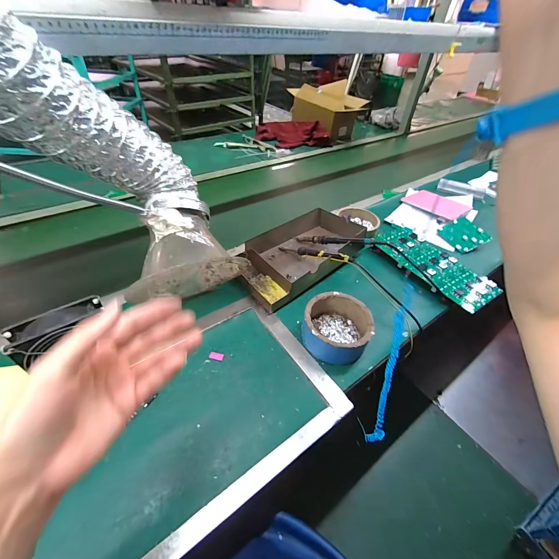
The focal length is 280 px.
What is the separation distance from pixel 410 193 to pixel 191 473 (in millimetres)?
1061

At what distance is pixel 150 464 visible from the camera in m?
0.391

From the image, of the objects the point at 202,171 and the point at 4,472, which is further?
the point at 202,171

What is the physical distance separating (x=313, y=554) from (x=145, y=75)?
2.156 meters

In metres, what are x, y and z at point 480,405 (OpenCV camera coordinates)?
(0.821, 0.509, 1.153)

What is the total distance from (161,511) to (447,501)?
1109 millimetres

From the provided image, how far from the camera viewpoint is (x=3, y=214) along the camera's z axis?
2.696 ft

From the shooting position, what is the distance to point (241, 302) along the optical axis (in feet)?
2.015

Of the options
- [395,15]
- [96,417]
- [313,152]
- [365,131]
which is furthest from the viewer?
[365,131]

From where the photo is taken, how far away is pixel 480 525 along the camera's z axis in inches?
38.24

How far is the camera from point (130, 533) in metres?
0.341

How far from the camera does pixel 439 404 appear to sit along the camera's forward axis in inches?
49.74

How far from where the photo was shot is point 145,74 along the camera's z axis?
1.579 metres

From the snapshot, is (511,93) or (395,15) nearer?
(511,93)

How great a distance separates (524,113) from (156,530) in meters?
0.542

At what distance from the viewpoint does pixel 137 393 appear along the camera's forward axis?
0.229 metres

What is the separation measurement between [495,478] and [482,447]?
0.105m

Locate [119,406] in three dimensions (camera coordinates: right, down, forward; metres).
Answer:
(-0.126, 0.098, 0.221)

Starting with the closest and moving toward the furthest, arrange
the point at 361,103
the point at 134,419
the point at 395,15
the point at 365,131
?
1. the point at 134,419
2. the point at 395,15
3. the point at 361,103
4. the point at 365,131

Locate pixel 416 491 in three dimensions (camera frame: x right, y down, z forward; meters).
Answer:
(0.499, 0.766, 1.038)

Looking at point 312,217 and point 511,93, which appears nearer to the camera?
point 511,93

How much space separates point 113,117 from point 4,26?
4.96 inches

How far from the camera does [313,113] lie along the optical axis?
1.495 m
